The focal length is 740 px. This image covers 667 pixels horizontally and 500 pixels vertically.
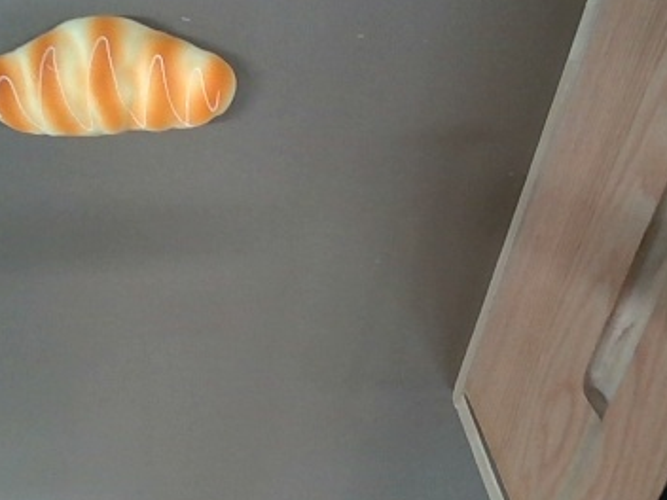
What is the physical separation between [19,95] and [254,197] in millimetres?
143

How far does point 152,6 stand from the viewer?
1.324 ft

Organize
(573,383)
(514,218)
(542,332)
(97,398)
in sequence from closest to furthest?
(573,383), (542,332), (514,218), (97,398)

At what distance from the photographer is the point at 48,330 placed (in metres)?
0.48

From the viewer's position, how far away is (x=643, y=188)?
1.089 ft

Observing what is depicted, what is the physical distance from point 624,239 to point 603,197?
0.03 meters

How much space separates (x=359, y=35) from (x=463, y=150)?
0.308 feet

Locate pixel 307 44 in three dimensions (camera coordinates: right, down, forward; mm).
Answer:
(-15, -116, 418)

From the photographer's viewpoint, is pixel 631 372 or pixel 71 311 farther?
pixel 71 311

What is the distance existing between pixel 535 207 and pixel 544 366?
10.0 cm

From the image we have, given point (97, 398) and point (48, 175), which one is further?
point (97, 398)

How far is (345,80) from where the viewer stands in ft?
1.40

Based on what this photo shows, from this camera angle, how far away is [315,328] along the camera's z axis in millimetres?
492

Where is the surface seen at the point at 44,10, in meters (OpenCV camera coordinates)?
(-0.157, -0.130, 0.400)

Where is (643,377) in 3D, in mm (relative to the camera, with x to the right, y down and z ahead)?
(129, 53, 305)

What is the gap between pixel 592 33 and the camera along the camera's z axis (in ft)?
1.34

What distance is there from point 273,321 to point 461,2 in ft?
0.74

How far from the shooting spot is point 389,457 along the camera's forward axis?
539 millimetres

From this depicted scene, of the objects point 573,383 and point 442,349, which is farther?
point 442,349

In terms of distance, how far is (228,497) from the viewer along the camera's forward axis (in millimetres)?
544

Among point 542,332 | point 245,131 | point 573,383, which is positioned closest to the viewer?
point 573,383

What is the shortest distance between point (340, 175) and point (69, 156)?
0.16 meters

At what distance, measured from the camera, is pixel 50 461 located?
0.52m
